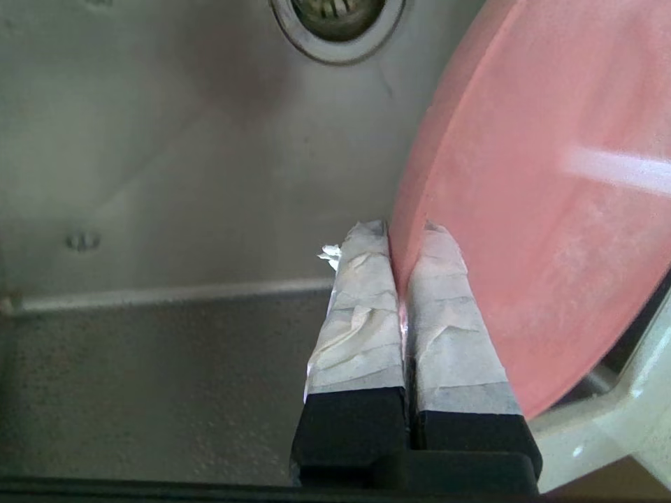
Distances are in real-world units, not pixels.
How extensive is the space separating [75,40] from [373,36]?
22.8cm

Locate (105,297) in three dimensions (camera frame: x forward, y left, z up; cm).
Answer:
(37.1, 18.5, -3.8)

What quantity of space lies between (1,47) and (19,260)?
142mm

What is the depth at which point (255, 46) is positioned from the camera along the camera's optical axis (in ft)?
1.15

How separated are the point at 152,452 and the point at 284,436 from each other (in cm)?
8.6

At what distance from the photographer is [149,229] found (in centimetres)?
36.8

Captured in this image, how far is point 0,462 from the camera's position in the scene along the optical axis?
0.26 metres

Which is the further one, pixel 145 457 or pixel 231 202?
pixel 231 202

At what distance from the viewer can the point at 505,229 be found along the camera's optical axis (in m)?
0.17

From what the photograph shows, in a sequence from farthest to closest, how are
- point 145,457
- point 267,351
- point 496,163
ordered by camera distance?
point 267,351
point 145,457
point 496,163

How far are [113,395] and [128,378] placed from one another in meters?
0.02

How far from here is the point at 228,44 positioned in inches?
13.43

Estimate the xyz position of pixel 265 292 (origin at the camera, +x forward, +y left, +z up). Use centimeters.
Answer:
(43.2, 6.6, -3.9)

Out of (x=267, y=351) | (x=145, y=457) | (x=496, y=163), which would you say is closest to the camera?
(x=496, y=163)

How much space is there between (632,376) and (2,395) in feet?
1.67

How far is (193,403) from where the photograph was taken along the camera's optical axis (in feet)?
1.07

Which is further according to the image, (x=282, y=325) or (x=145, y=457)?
(x=282, y=325)

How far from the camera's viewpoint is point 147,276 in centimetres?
38.2

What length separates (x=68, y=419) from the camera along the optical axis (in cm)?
29.9

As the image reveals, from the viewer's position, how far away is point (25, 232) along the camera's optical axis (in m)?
0.33

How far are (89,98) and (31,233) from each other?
4.13 inches

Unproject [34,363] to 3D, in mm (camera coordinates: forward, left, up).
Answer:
(322, 211, -79)
